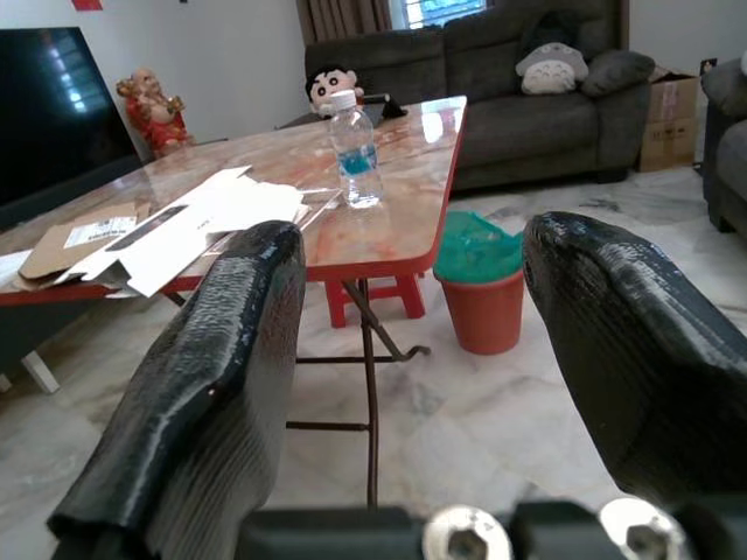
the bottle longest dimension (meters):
0.13
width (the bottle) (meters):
0.04
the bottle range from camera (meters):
0.54
